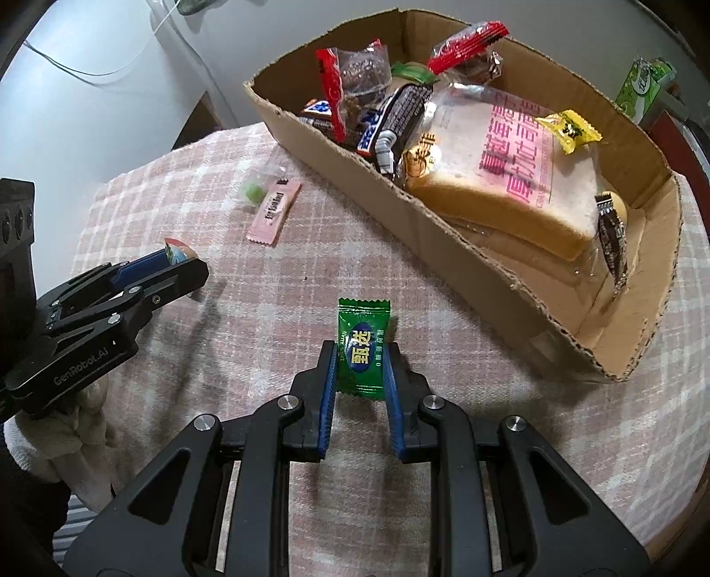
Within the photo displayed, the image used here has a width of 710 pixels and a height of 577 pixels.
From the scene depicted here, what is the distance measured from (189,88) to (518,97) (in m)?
0.70

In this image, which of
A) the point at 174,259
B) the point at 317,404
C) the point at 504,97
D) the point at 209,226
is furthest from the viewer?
the point at 209,226

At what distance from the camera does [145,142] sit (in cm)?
37.0

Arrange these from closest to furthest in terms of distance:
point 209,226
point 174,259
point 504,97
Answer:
point 504,97, point 174,259, point 209,226

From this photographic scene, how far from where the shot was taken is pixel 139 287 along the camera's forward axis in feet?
0.36

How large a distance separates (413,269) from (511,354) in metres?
0.07

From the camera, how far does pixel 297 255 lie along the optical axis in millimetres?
163

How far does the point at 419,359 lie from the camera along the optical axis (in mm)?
136

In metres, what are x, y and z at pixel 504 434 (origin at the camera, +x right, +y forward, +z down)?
(0.042, 0.061, 0.044)

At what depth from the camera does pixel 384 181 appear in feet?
0.31

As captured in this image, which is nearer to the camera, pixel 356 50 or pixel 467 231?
pixel 467 231

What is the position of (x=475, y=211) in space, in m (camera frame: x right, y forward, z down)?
(0.061, 0.127, -0.035)

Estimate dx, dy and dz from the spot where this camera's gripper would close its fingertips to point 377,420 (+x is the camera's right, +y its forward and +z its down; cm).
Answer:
(1.0, 0.1, 3.6)

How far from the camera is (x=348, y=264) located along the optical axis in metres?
0.16

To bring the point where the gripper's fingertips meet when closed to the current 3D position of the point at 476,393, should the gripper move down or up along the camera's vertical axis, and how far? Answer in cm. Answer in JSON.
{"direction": "down", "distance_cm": 2.2}

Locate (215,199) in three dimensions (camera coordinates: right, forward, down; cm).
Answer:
(-11.2, 19.0, -6.5)

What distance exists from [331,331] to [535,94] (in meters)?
0.23

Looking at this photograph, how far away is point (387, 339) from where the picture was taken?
5.54 inches

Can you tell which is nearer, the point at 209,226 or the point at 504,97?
the point at 504,97

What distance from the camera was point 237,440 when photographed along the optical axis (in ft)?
0.21

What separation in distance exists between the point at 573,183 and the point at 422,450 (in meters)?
0.14

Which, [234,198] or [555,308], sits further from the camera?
[234,198]

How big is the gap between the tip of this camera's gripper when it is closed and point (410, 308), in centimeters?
3.8

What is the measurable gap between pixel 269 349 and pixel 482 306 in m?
0.12

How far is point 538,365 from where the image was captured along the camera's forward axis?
11.2 cm

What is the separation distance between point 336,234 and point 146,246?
7.10 inches

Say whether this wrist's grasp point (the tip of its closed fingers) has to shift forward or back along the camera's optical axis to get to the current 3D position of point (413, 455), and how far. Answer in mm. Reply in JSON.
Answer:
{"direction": "back", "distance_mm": 66}
